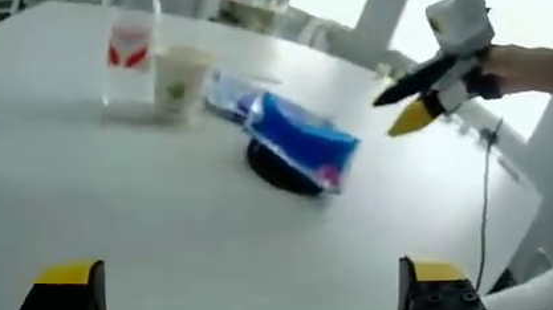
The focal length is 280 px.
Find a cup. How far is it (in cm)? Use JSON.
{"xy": [182, 68], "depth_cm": 30.5}
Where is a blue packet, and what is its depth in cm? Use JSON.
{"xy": [303, 138], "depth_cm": 31.5}
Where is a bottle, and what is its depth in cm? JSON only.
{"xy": [129, 81], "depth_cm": 29.7}
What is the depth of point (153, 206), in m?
0.22
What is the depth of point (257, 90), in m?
0.48
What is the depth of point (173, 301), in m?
0.16
